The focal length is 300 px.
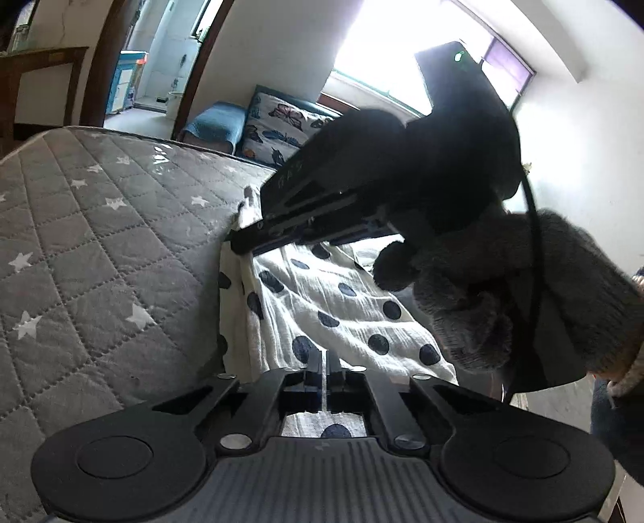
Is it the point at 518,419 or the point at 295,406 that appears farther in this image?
the point at 295,406

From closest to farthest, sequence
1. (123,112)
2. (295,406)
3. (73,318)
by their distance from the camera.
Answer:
(295,406) → (73,318) → (123,112)

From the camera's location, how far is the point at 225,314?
0.675ft

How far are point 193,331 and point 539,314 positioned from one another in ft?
0.67

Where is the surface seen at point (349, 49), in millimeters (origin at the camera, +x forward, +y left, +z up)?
(2005, -228, 2039)

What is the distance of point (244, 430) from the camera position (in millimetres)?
65

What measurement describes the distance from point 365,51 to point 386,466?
2891mm

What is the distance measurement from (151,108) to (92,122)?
1592 mm

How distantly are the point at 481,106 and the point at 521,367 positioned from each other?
0.12m

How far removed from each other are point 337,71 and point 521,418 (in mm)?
2752

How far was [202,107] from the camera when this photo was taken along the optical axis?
5.157 feet

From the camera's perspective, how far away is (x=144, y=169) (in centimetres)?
32.3

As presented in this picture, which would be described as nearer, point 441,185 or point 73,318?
point 441,185

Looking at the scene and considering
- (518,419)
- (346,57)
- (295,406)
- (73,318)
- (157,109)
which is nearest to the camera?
(518,419)

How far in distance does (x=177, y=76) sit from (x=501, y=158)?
4.28 metres

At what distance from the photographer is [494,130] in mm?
100

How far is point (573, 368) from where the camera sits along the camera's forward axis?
102 mm

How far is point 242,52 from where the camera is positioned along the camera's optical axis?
140.1 cm

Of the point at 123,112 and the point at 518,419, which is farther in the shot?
the point at 123,112

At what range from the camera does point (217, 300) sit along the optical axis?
0.22 metres

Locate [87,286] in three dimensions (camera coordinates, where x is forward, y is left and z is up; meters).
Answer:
(0.170, 0.172, -0.001)

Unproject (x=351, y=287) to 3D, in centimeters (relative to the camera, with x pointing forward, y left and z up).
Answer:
(29.6, -2.8, -0.2)

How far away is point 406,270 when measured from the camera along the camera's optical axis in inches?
5.49
